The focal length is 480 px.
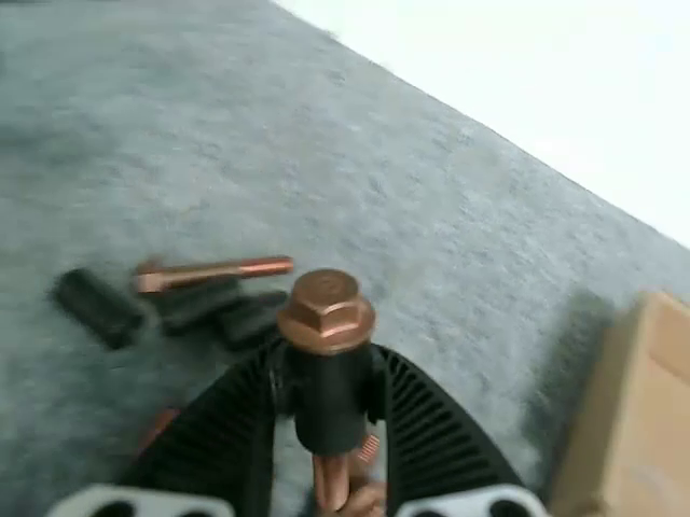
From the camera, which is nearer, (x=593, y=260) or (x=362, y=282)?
(x=362, y=282)

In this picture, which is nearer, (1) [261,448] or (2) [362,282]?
(1) [261,448]

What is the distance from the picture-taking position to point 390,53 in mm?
446

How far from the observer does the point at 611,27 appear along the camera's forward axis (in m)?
0.36

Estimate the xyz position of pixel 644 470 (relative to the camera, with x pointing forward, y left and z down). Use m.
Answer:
(0.240, -0.141, 0.104)

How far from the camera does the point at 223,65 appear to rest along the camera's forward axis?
0.36 metres

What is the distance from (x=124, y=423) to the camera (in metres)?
0.18

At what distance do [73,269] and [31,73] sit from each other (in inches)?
6.07

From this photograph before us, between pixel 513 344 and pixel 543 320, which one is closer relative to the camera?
pixel 513 344

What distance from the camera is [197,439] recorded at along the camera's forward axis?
0.286 ft

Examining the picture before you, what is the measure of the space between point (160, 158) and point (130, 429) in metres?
0.15

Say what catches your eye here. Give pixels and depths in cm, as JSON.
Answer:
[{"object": "copper bolt", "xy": [325, 310], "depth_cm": 10.5}, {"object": "black sleeve", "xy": [329, 409], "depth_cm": 11.4}]

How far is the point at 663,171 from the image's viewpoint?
40.1cm

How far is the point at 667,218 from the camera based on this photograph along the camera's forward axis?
1.368 feet

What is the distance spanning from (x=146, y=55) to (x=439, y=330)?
10.46 inches

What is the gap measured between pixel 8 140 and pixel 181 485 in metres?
0.24

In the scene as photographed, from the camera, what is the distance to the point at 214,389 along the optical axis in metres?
0.10

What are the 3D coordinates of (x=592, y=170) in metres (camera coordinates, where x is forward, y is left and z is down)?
(0.424, -0.204, -0.077)
